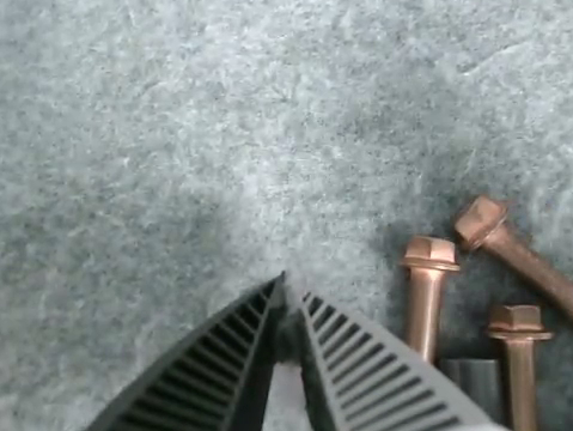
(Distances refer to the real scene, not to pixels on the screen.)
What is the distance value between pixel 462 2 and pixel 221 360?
148 millimetres

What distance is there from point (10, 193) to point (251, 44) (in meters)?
0.09

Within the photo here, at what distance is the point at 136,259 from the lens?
0.556 ft

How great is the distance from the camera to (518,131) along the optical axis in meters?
0.17

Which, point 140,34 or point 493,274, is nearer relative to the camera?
point 493,274

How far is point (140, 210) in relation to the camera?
173 millimetres

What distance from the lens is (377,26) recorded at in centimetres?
18.3

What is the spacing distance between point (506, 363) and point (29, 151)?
16.2 cm

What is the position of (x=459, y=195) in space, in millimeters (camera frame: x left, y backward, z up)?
(-55, -168, 6)

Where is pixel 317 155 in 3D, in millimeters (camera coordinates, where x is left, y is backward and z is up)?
(-10, -174, 20)

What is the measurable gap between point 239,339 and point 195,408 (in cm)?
2.2

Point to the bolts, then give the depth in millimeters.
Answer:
(427,290), 154 millimeters

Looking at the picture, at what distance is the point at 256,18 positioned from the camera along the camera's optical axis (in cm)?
18.6

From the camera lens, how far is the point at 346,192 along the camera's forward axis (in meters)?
0.17

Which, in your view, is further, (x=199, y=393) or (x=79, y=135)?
(x=79, y=135)

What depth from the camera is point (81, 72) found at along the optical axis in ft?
0.61

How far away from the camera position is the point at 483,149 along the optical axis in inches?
6.73

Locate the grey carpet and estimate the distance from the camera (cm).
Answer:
[172, 104], 18.0 cm
